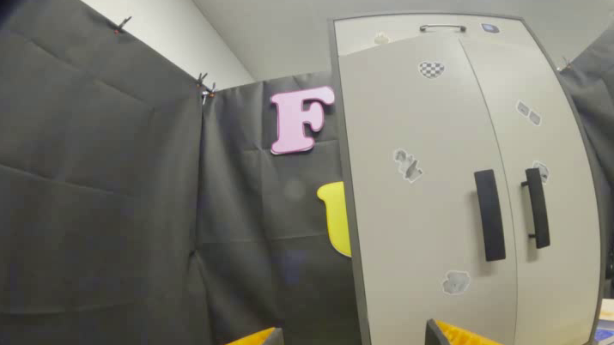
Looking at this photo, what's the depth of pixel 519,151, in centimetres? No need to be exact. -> 46
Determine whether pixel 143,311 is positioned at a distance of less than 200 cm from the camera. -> Yes
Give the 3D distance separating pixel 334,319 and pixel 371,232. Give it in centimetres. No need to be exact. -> 73
